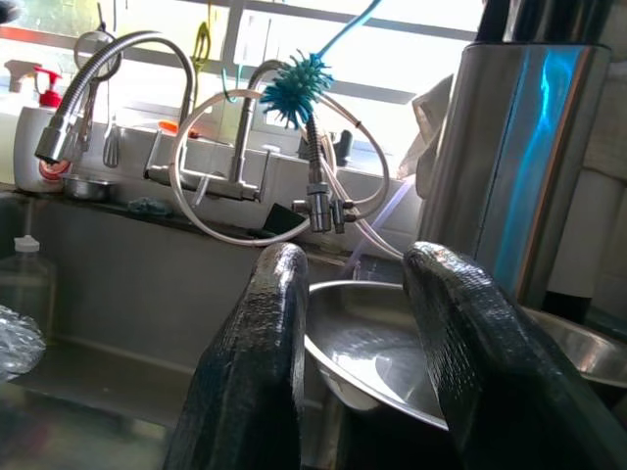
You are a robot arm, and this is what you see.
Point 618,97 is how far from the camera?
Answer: Depth: 16.7 inches.
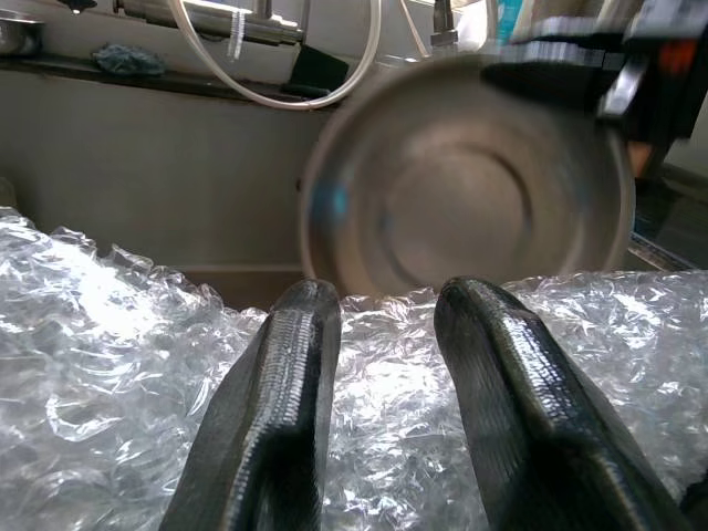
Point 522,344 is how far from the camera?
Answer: Depth: 2.6 inches.
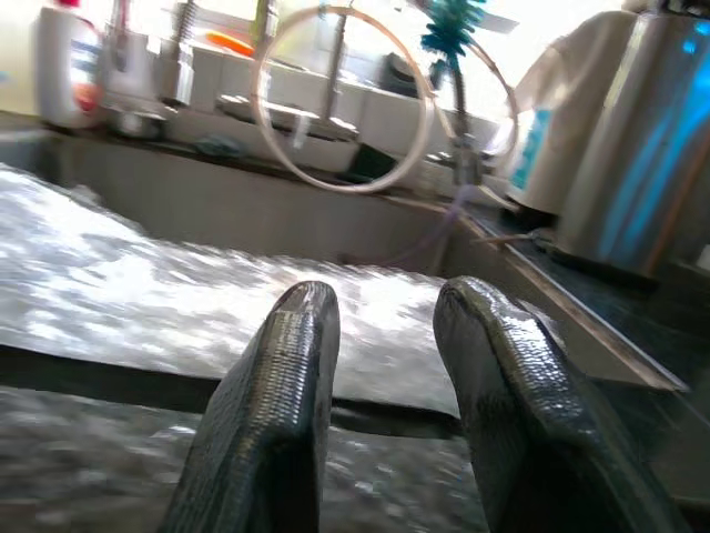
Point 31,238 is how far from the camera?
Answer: Depth: 6.1 inches.
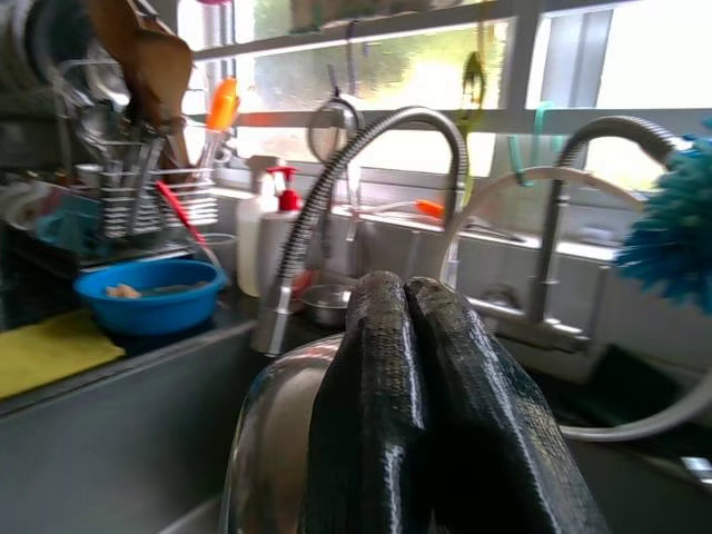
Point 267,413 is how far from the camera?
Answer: Depth: 4.2 inches.
